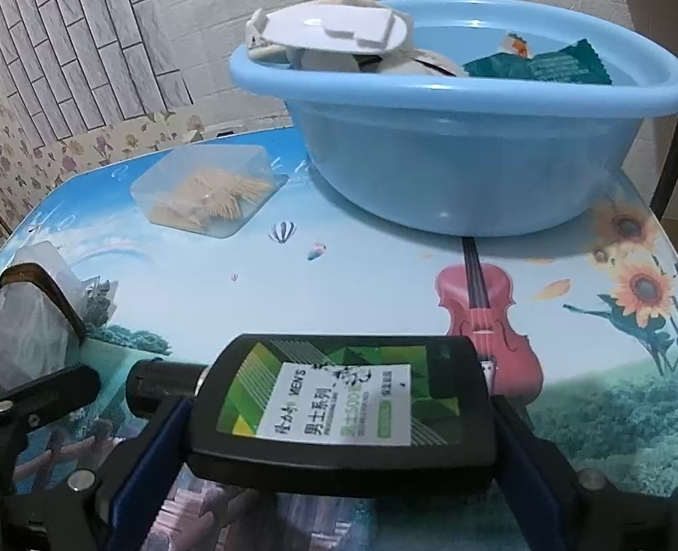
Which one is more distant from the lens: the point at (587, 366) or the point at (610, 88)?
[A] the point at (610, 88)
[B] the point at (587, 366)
[B] the point at (587, 366)
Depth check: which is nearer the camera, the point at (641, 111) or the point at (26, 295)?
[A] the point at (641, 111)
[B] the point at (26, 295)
[A] the point at (641, 111)
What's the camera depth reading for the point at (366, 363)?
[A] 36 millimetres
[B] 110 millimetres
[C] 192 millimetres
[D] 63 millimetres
[B] 110 millimetres
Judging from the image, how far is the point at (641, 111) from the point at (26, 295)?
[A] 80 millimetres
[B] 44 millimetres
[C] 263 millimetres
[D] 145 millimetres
[C] 263 millimetres
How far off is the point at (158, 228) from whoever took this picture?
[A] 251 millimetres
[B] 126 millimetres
[A] 251 millimetres
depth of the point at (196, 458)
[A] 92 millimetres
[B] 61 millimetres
[A] 92 millimetres
